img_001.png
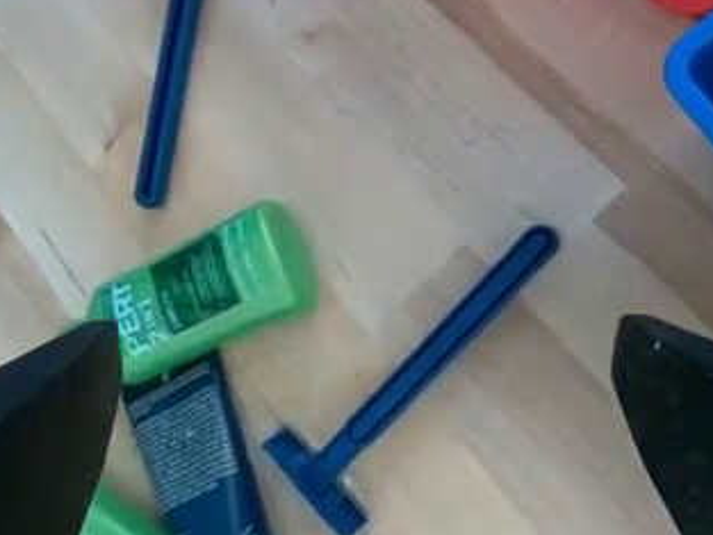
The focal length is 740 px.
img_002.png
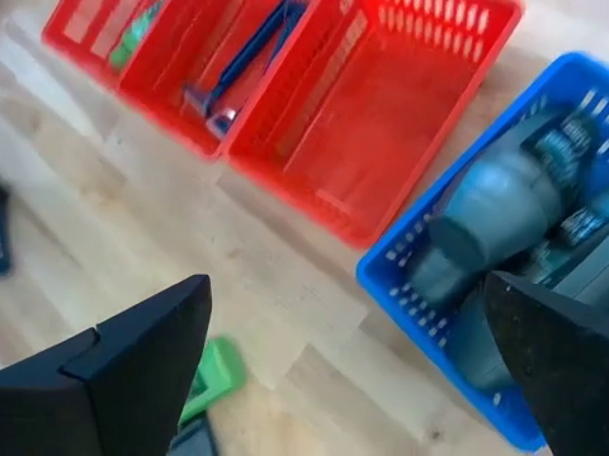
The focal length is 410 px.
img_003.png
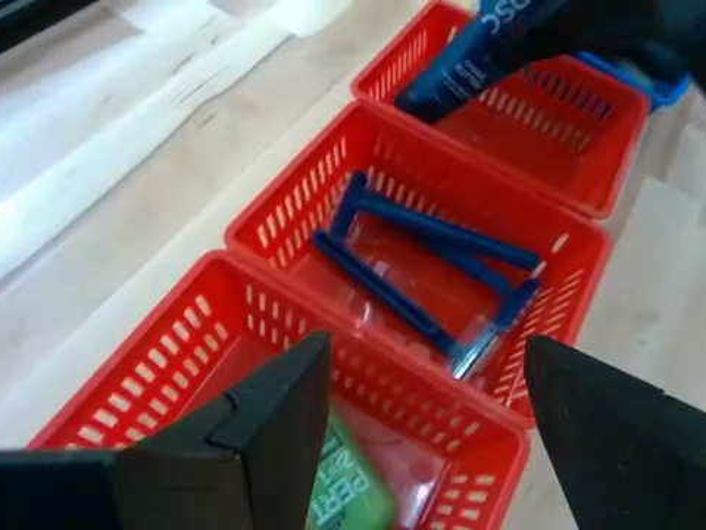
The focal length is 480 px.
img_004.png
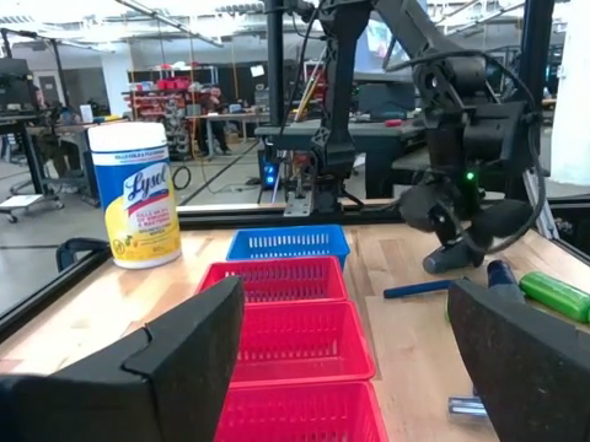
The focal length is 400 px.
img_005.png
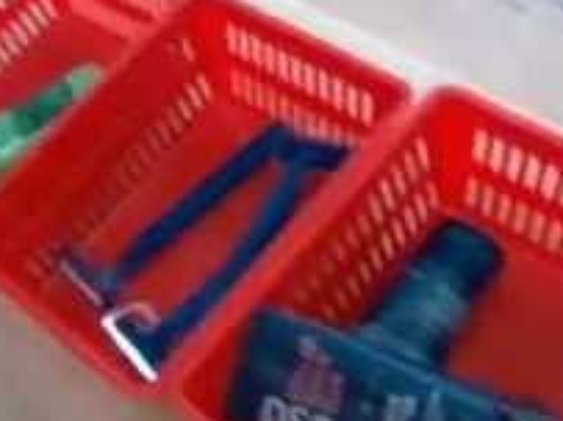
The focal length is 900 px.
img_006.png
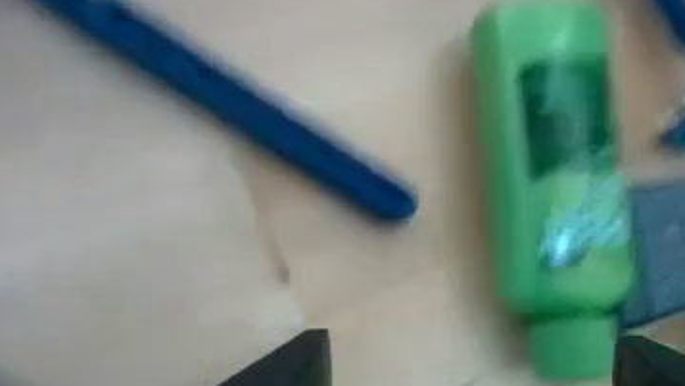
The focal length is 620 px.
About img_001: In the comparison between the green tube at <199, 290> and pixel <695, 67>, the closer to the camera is pixel <695, 67>.
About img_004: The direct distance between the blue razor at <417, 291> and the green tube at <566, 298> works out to 14 centimeters.
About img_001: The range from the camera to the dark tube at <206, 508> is 24 centimeters.
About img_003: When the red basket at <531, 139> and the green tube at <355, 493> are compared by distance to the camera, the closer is the green tube.
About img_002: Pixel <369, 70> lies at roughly 29 centimeters from the camera.
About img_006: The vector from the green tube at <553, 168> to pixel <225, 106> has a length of 8 centimeters.
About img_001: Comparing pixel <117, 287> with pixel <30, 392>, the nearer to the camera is pixel <30, 392>.
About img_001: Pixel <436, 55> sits 23 centimeters from the camera.
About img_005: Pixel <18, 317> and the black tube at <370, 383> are 17 centimeters apart.
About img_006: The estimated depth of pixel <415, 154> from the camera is 17 centimeters.
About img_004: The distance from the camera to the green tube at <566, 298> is 38 centimeters.
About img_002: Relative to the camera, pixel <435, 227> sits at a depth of 18 centimeters.
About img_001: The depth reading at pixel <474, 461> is 23 centimeters.
